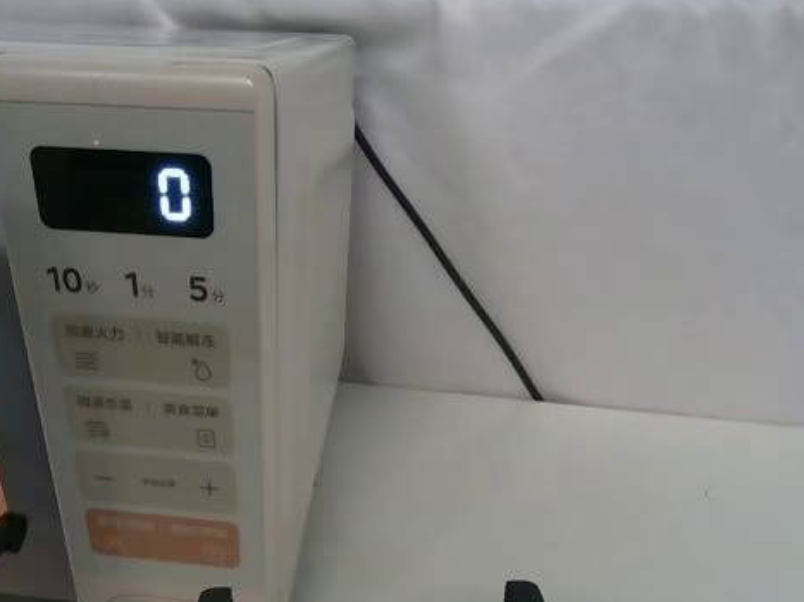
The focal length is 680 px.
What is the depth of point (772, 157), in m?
0.422
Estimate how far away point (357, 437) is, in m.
0.481
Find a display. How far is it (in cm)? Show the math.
Location: (109, 191)
Endpoints: (35, 186), (210, 196)
Apparent size = sqrt((210 - 35)**2 + (196 - 186)**2) = 175 px
Real size ~ 5.2 cm
Depth = focal length * real size / apparent size = 680 * 5.2 / 175 = 20.2 cm
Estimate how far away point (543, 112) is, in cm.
43.0
